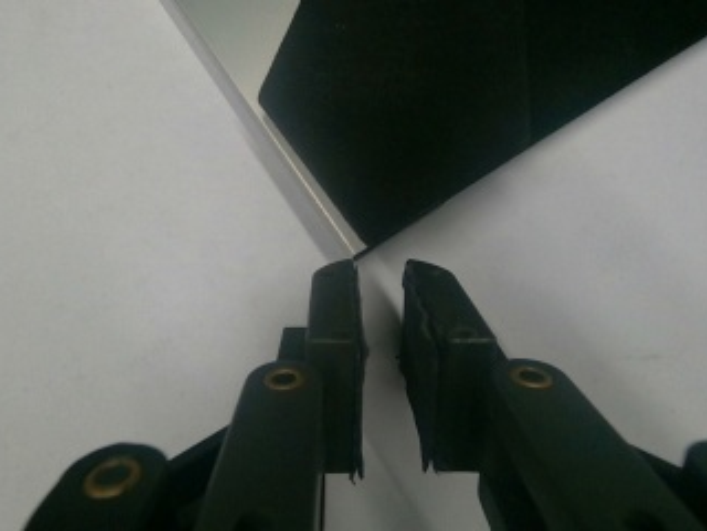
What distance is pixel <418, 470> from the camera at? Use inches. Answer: Around 4.1 inches.
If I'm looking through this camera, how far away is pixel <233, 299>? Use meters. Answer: Pixel <233, 299> sits about 0.114 meters away.
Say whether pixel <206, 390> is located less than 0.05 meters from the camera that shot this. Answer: no
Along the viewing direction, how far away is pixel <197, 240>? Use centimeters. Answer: Approximately 11.8 centimeters.
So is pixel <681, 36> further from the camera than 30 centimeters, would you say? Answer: no
